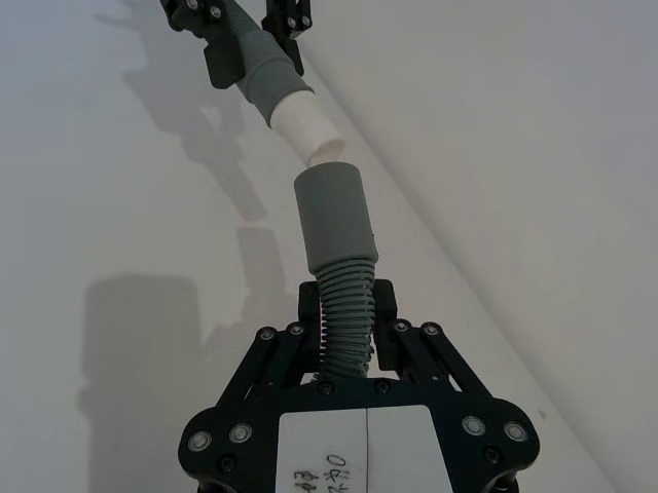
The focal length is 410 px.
| the spot at pixel x=134, y=261 distance to camera | 22.5 centimeters. |
| viewer distance to the spot at pixel x=579, y=67 | 34.2 centimeters. |
| true distance the spot at pixel x=481, y=245 to the spot at pixel x=228, y=455 | 39.5 centimeters. |
| farther from camera (the spot at pixel x=158, y=201 vs the spot at pixel x=481, y=245) | The spot at pixel x=481, y=245. |
| which farther the spot at pixel x=228, y=455 vs the spot at pixel x=572, y=165 | The spot at pixel x=572, y=165. |
